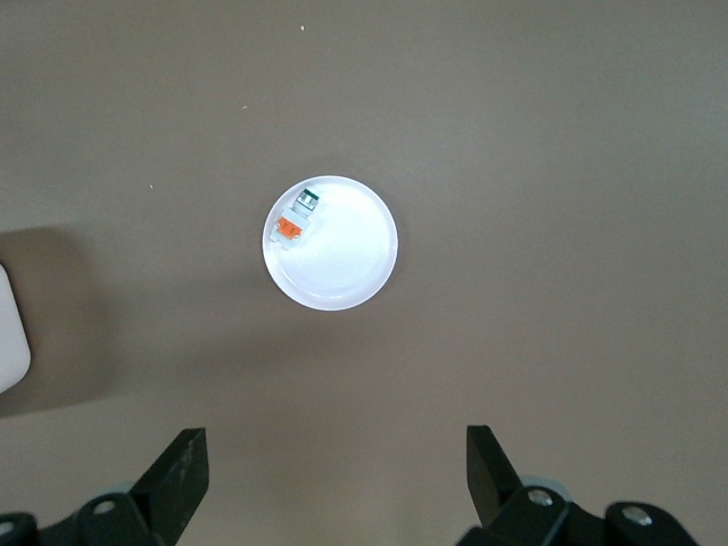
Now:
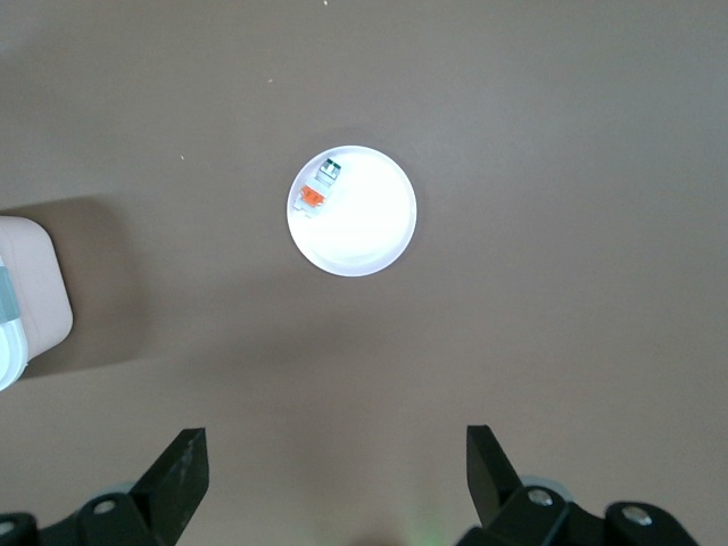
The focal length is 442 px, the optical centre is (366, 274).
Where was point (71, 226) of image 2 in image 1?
[29, 259]
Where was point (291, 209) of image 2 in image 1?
[267, 241]
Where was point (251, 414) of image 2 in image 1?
[225, 455]
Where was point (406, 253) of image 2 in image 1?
[387, 284]
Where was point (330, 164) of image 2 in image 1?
[307, 195]
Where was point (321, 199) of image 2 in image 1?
[298, 231]
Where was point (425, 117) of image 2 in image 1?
[406, 146]
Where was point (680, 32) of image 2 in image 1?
[659, 65]
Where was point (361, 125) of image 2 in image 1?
[339, 154]
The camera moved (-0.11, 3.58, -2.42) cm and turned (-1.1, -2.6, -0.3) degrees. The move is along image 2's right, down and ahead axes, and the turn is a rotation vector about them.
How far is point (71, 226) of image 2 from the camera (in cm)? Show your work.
Match in image 1: (29, 259)
Lens distortion: small
Corrected for the turn = (29, 259) rotated by (1.1, 2.6, 0.3) degrees = (60, 249)
Shift in y = 249 − 226 = 23 px
Pixels from centre = 249 − 274 = -25 px
Depth = (focal length × move down − pixels from centre × move ahead) / shift = (442 × 3.58 − (-25) × (-2.42)) / 23 = (1582.36 − 60.5) / 23 = 1521.86 / 23 = 66.2 cm
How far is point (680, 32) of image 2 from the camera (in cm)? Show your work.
Match in image 1: (659, 65)
Lens distortion: small
Corrected for the turn = (659, 65) rotated by (1.1, 2.6, 0.3) degrees = (693, 49)
Shift in y = 49 − 32 = 17 px
Pixels from centre = 49 − 274 = -225 px
Depth = (focal length × move down − pixels from centre × move ahead) / shift = (442 × 3.58 − (-225) × (-2.42)) / 17 = (1582.36 − 544.5) / 17 = 1037.86 / 17 = 61.1 cm
